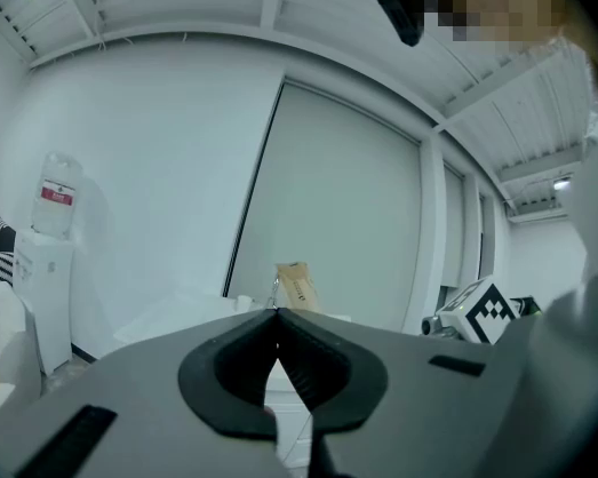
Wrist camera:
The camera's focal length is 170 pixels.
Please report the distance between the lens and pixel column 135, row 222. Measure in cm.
Looks like 66 cm.

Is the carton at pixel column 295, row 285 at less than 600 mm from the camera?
yes

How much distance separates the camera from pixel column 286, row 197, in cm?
The camera is 106 cm from pixel column 286, row 197.

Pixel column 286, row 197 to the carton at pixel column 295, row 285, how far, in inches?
Close to 35 in.

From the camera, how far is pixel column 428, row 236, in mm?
The depth is 1341 mm.

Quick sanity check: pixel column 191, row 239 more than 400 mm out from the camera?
yes

